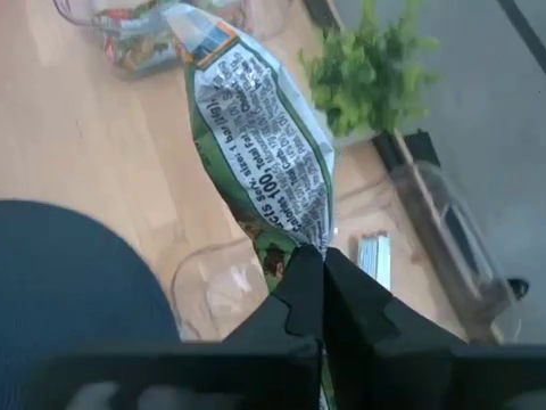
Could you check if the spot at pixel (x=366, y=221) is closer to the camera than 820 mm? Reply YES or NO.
YES
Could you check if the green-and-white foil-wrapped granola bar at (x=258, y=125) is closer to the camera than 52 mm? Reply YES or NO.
NO
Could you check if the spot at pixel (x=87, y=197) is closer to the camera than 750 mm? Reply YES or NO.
YES
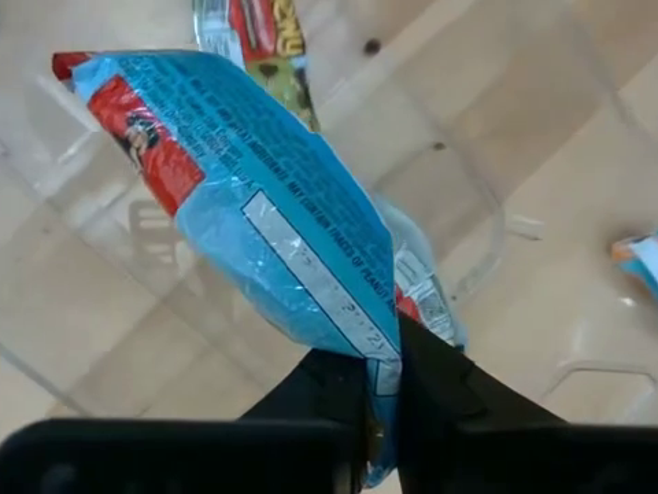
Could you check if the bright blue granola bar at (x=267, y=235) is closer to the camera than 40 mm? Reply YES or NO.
NO
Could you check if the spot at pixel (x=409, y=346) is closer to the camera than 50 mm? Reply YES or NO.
NO
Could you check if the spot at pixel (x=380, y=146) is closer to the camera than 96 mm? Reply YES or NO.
NO
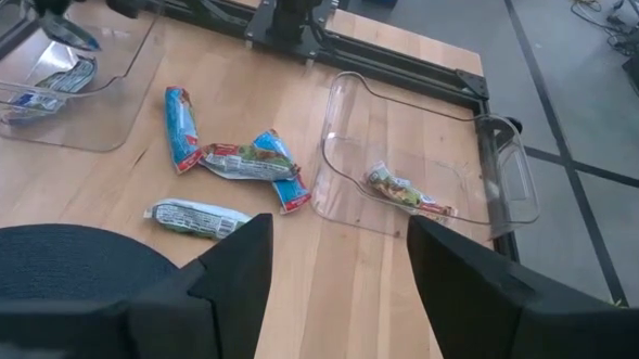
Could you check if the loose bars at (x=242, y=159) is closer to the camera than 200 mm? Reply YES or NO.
NO
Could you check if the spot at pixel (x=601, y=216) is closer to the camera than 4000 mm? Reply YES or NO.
YES
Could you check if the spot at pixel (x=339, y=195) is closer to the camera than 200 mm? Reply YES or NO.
NO
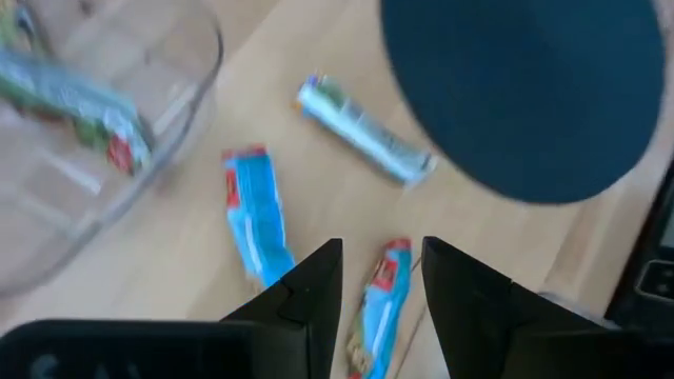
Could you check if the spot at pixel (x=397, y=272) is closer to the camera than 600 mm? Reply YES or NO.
YES
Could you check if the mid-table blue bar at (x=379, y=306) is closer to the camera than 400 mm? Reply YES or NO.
YES
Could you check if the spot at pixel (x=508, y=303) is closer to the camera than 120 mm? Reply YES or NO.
YES
